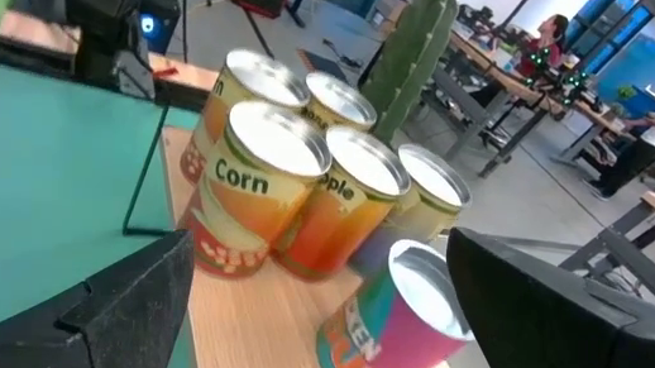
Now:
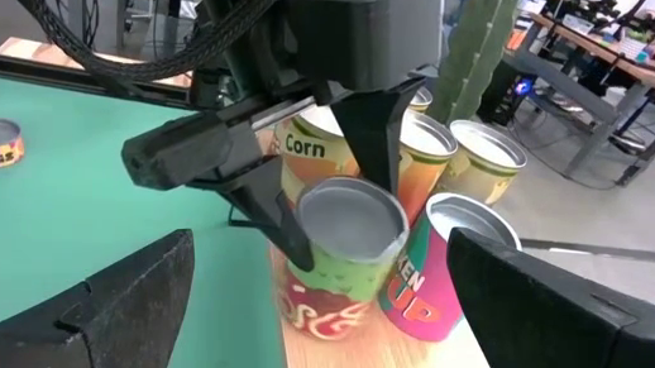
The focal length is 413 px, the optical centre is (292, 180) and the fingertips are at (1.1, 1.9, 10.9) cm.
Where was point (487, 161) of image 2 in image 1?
[436, 197]
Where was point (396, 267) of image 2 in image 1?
[345, 326]
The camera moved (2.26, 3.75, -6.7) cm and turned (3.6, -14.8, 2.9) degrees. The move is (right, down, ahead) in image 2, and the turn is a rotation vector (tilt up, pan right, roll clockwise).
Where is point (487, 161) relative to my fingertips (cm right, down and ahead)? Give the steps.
Match in image 1: (436, 197)
Lens distortion: small
With the camera's turn undone = (436, 197) rotated by (-3.6, 14.8, -2.9) degrees = (573, 216)
Parallax in x = 573 − 487 = 86 px
Pixels from centre = 573 − 292 = 281 px
Depth = (focal length × move right − pixels from centre × move ahead) / parallax = (413 × 2.26 − 281 × (-6.7)) / 86 = (933.38 − (-1882.7)) / 86 = 2816.08 / 86 = 32.7 cm
Right of the camera ≈ 15.6 cm
Down from the camera ≈ -1.5 cm
Offset = (right, down, depth) − fingertips = (15.6, -1.5, 32.7) − (1.1, 1.9, 10.9) = (14.5, -3.4, 21.8) cm
Between the fingers? no
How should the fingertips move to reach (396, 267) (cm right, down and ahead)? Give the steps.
Match in image 1: (345, 326)
Lens distortion: small
With the camera's turn undone = (345, 326) rotated by (-3.6, 14.8, -2.9) degrees = (472, 362)
Parallax in y = 362 − 267 = 95 px
Pixels from centre = 362 − 180 = 182 px
Depth = (focal length × move down − pixels from centre × move ahead) / parallax = (413 × 3.75 − 182 × (-6.7)) / 95 = (1548.75 − (-1219.4)) / 95 = 2768.15 / 95 = 29.1 cm
Right of the camera = (x − centre x) × depth / focal length = (396 − 292) × 29.1 / 413 = 7.3 cm
Down from the camera = (y − centre y) × depth / focal length = (267 − 180) × 29.1 / 413 = 6.1 cm
Offset = (right, down, depth) − fingertips = (7.3, 6.1, 29.1) − (1.1, 1.9, 10.9) = (6.2, 4.2, 18.2) cm
Between the fingers? no
